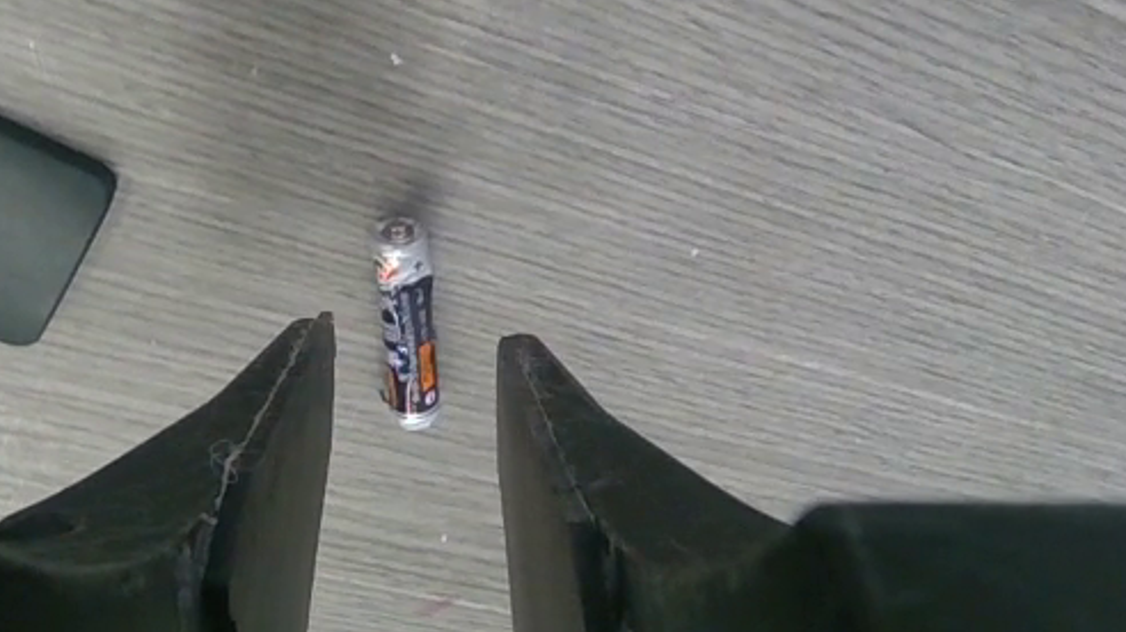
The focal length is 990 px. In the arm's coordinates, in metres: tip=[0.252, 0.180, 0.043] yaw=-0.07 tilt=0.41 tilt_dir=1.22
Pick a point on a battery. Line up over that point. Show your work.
Battery: pixel (401, 246)
Where the gripper would land: (394, 256)
Error right in the image ≈ 0.001 m
Error up in the image ≈ 0.001 m
Image right, in the arm's axes = (cos(yaw), sin(yaw)) = (cos(-0.07), sin(-0.07)) = (0.998, -0.070)
Image up, in the arm's axes = (-sin(yaw), cos(yaw)) = (0.070, 0.998)
Move = error right × image right + error up × image up = 0.001 × (0.998, -0.070) + 0.001 × (0.070, 0.998) = (0.001, 0.001) m
Target = tip + move = (0.252, 0.180) + (0.001, 0.001) = (0.253, 0.181) m
Distance to move = √(0.001² + 0.001²) = 0.001 m
Lined up before the move (within 0.02 m)? 0.001 < 0.02, so yes
